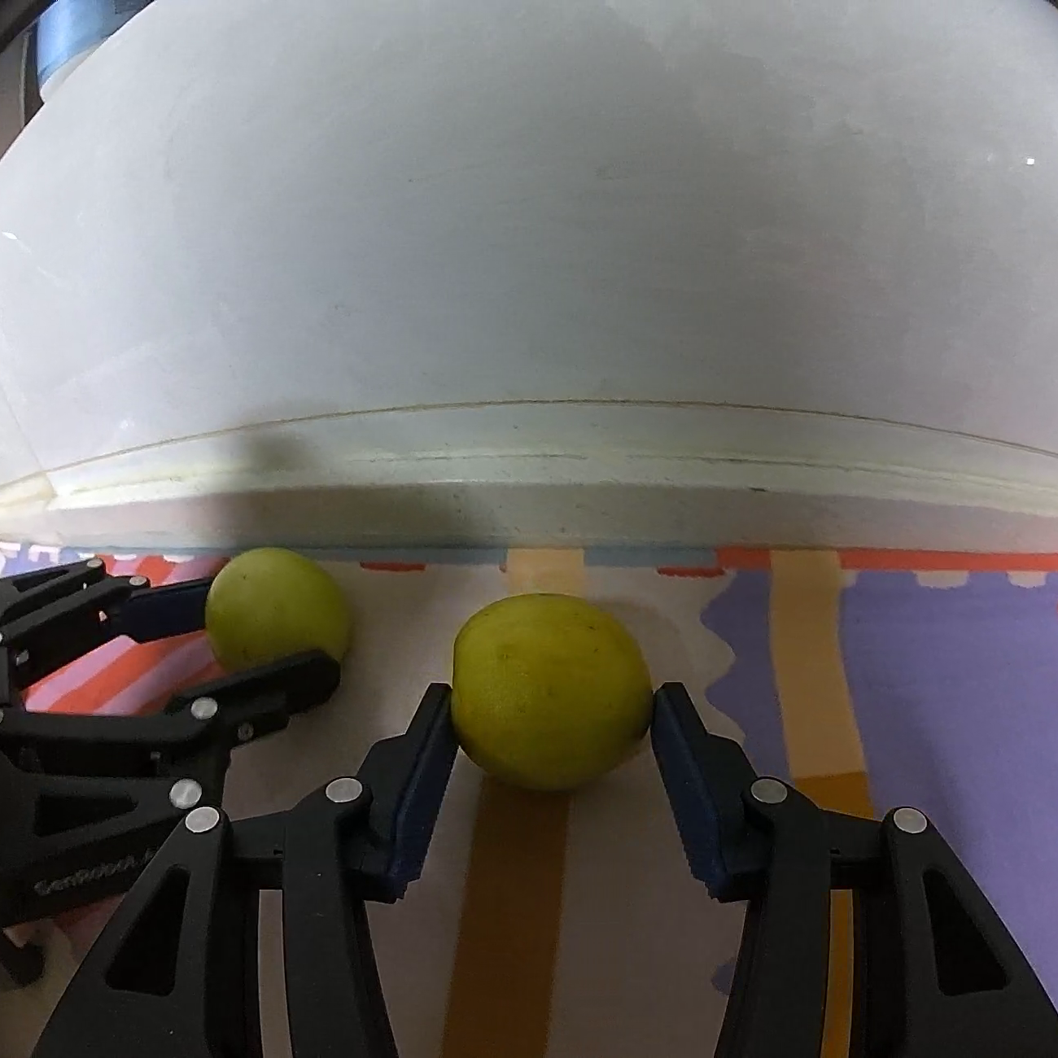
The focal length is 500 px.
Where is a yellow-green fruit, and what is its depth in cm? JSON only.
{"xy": [549, 677], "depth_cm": 9.9}
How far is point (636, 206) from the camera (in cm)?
10.1
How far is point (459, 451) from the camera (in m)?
0.156
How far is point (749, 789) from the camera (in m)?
0.073
